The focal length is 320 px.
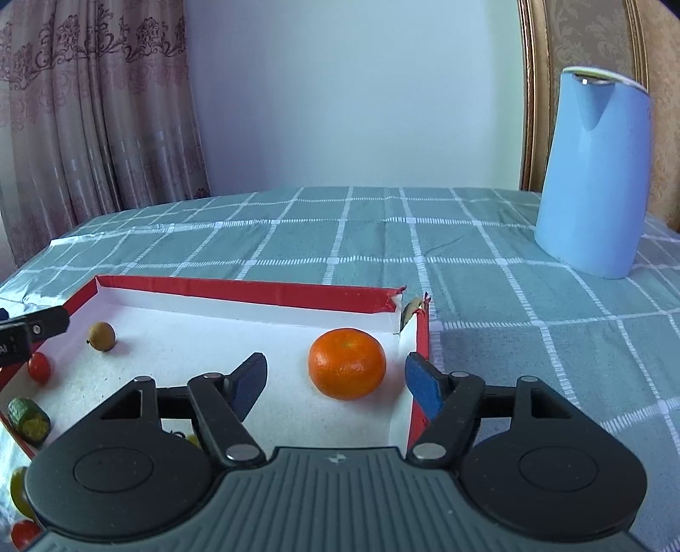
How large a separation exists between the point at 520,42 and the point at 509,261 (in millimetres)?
809

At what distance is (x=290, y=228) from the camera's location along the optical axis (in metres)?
0.41

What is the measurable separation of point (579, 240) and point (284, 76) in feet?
3.42

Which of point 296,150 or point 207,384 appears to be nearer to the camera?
point 207,384

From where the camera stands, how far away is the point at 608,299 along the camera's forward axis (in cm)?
23.3

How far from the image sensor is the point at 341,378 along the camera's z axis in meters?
0.17

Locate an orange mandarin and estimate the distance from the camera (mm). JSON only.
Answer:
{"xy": [347, 370], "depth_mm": 165}

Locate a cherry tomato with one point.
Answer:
(39, 367)

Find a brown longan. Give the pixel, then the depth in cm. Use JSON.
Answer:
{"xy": [101, 336], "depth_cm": 21.0}

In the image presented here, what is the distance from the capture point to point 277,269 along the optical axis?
0.32 meters

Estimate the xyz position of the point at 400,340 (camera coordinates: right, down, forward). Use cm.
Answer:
(4.3, 3.9, 21.4)

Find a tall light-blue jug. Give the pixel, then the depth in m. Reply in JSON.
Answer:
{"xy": [595, 170], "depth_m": 0.236}

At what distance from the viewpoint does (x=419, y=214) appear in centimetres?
42.5

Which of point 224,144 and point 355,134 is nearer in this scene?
point 355,134

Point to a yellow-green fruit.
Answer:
[17,488]

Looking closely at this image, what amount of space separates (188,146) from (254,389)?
137.4 cm

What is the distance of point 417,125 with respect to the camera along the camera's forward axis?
882mm

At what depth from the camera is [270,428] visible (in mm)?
166

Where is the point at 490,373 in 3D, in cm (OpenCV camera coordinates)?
(10.0, 5.9, 18.7)

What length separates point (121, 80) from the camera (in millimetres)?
713

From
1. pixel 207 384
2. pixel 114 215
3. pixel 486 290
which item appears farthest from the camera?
pixel 114 215

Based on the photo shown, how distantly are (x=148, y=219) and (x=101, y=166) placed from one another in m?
0.55
